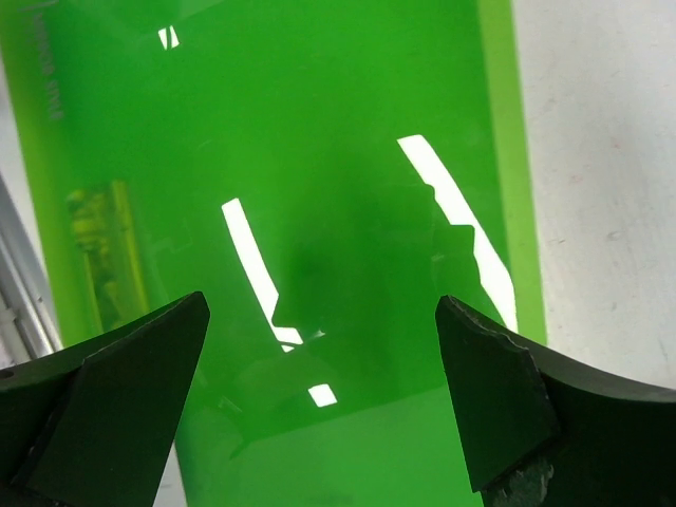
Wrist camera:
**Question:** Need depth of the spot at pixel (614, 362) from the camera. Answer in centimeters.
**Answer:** 18.8 centimeters

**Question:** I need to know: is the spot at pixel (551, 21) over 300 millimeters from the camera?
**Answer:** no

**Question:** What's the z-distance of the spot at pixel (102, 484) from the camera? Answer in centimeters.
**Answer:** 8.6 centimeters

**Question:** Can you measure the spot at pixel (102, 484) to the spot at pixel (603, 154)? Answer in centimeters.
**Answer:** 21.1 centimeters

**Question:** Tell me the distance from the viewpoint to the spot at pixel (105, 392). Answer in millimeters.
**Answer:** 86 millimeters

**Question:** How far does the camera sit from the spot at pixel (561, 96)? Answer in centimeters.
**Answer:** 17.8 centimeters

